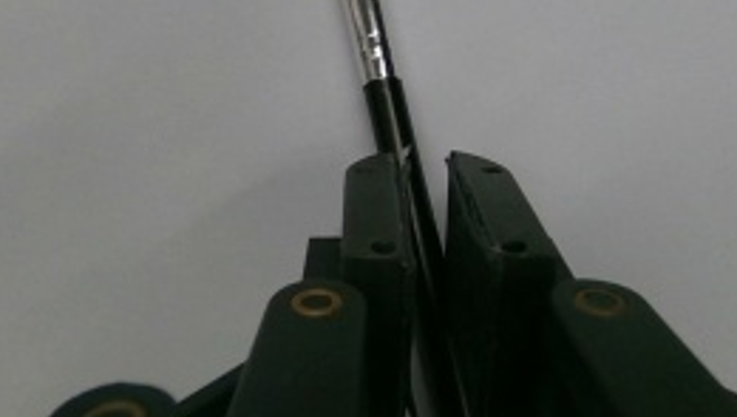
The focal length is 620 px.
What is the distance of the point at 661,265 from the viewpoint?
0.372 feet

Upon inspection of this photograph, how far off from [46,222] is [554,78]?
10.0cm

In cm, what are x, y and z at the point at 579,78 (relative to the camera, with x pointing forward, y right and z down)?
(12.1, 4.2, -2.6)

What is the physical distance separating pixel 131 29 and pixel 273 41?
0.029 metres

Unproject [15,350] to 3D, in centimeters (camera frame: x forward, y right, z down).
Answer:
(10.7, -6.1, 2.4)

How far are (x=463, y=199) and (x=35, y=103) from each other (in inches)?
3.35

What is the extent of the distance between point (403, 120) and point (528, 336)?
5.4cm

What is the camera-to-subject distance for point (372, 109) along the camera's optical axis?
0.386 feet

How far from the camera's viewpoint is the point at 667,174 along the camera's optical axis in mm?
117

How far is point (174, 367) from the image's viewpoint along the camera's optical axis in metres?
0.107

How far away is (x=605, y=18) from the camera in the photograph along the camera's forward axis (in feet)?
0.405

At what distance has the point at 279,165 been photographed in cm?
11.5

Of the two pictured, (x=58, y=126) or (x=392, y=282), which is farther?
(x=58, y=126)

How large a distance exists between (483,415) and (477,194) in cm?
2.9

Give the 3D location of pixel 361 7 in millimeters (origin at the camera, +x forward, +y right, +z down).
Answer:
(122, -1, -41)

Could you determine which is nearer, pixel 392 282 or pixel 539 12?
pixel 392 282

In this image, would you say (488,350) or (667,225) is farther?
(667,225)

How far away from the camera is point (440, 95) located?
11.9cm

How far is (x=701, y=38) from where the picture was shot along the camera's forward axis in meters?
0.123

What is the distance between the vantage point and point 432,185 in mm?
101

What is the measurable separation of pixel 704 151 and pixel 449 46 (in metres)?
0.053
